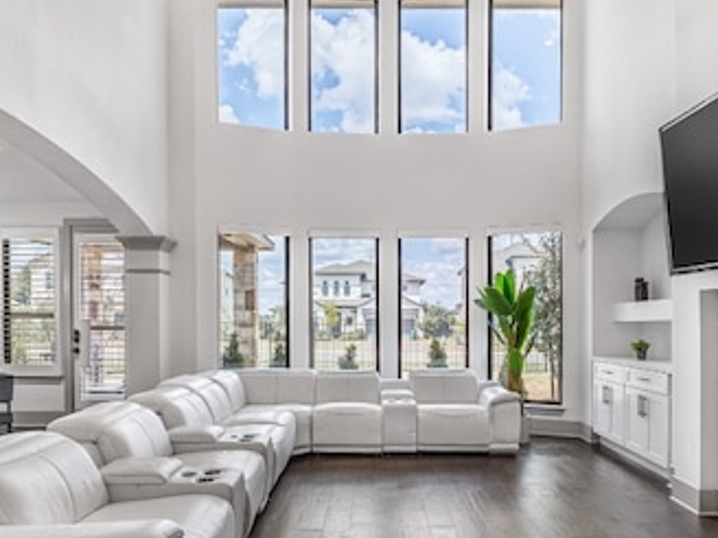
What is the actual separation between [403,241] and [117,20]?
4014 millimetres

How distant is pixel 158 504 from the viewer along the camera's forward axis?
3.46 m

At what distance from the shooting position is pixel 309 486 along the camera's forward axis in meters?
5.67

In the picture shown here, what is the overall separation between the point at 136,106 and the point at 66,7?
168cm

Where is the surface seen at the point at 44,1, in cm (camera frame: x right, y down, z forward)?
(-222, -188, 513)

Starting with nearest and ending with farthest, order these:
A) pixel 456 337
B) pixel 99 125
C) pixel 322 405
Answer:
pixel 99 125
pixel 322 405
pixel 456 337

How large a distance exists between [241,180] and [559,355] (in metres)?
4.34

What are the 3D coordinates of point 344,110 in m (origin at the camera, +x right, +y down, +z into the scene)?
(-0.17, -1.96, 8.94)

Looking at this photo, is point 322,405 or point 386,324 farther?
point 386,324

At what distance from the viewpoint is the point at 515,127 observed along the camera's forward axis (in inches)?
340

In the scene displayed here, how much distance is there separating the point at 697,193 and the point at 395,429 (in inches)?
147

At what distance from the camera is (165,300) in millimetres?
7960

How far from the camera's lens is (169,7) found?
8333mm

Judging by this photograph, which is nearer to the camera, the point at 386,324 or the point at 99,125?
the point at 99,125

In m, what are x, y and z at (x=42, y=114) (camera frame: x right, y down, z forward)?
(-2.20, -1.06, 4.99)

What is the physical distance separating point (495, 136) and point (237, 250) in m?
3.45

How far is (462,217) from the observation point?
866 centimetres

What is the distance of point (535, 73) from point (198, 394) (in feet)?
18.5

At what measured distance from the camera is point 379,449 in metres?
7.03

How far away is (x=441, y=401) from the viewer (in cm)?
765

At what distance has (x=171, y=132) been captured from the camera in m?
8.34

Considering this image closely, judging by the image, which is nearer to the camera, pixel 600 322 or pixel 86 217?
pixel 600 322

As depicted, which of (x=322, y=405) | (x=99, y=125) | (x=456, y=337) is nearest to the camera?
(x=99, y=125)
